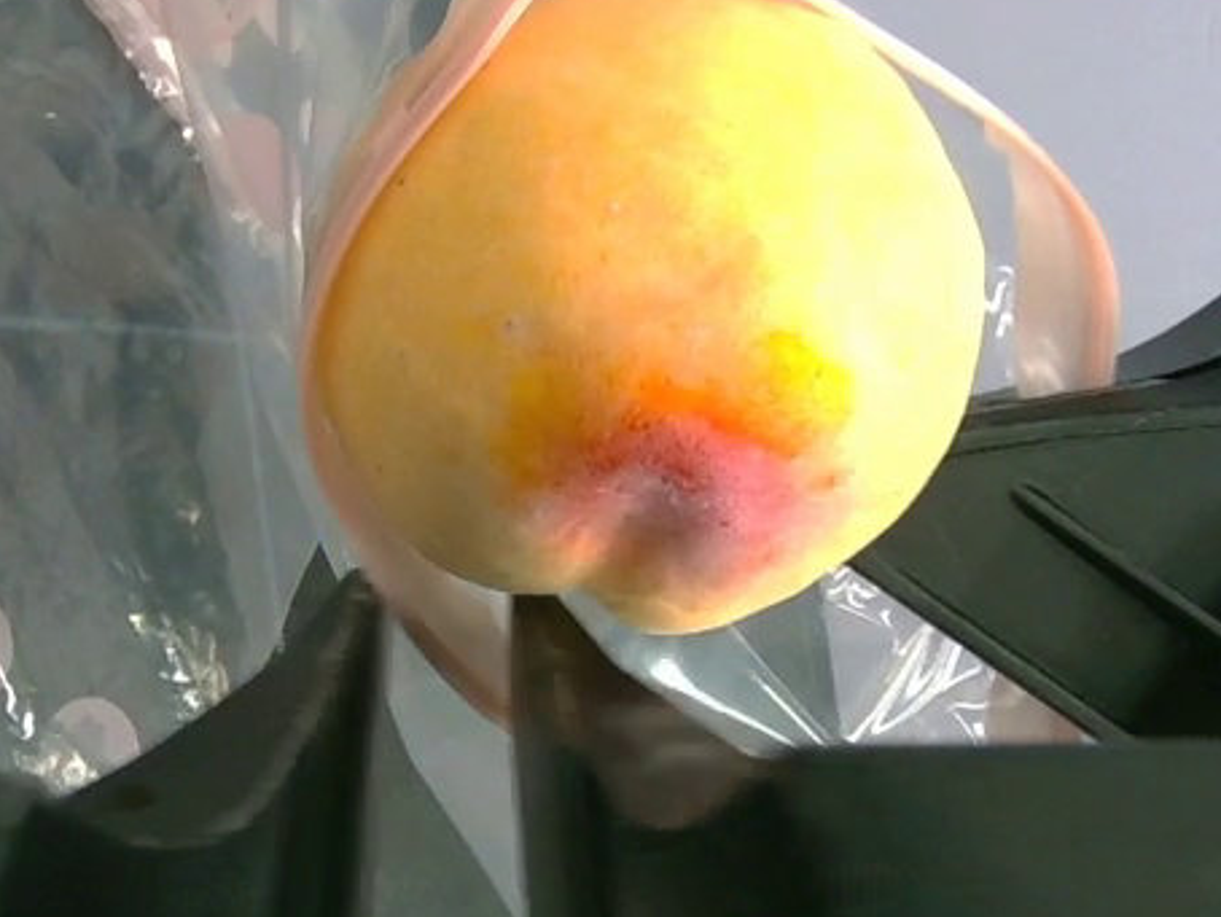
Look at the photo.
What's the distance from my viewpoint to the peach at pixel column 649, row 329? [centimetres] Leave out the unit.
10.6
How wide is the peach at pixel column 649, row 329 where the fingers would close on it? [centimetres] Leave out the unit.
6.9
